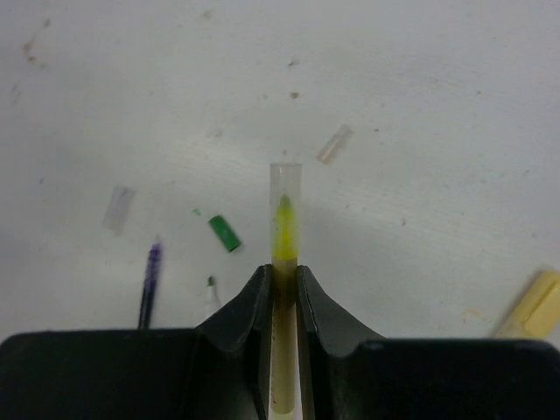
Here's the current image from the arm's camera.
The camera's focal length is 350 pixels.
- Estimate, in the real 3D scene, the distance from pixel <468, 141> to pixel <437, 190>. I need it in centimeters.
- 4.3 cm.
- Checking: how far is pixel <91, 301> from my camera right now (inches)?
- 12.0 in.
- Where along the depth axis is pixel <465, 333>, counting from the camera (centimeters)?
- 25.0 cm.
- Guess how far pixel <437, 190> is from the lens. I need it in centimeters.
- 25.7 cm.
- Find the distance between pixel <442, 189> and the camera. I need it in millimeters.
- 257 mm.
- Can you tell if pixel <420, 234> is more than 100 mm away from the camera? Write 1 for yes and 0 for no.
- 1
